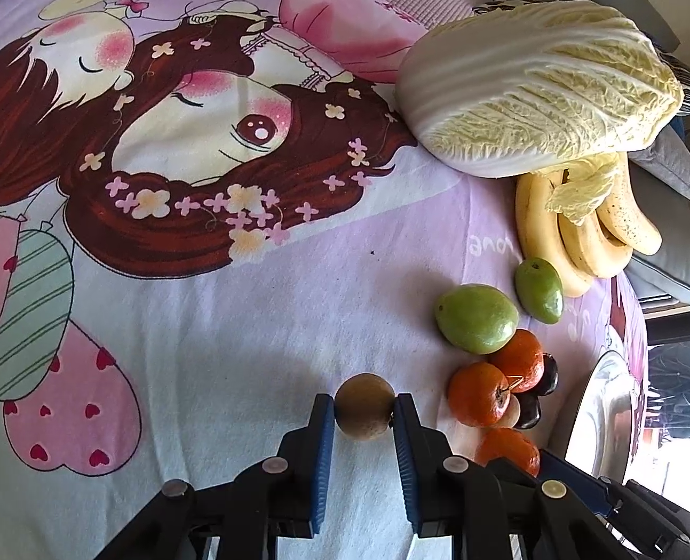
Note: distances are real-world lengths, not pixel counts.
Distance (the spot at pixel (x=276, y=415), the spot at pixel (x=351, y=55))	0.242 m.
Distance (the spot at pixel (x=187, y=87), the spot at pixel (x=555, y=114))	0.189 m.
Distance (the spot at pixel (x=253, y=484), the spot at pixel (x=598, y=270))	0.294 m.
